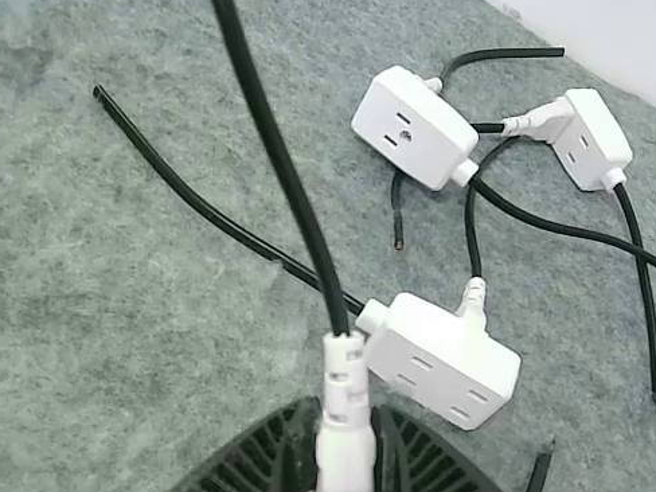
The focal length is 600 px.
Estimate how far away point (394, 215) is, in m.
0.260
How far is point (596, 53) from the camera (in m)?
0.399
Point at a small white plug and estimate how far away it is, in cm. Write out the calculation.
Pixel: (586, 139)
Edges: (551, 104), (589, 190)
Apparent size = sqrt((589 - 551)^2 + (190 - 104)^2) = 94 px
Real size ≈ 4.9 cm
Depth = focal length * real size / apparent size = 600 * 4.9 / 94 = 31.3 cm
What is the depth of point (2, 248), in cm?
18.7
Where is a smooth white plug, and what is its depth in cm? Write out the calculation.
Pixel: (402, 118)
Edges: (370, 86), (475, 170)
Apparent size = sqrt((475 - 370)^2 + (170 - 86)^2) = 134 px
Real size ≈ 5.6 cm
Depth = focal length * real size / apparent size = 600 * 5.6 / 134 = 25.1 cm
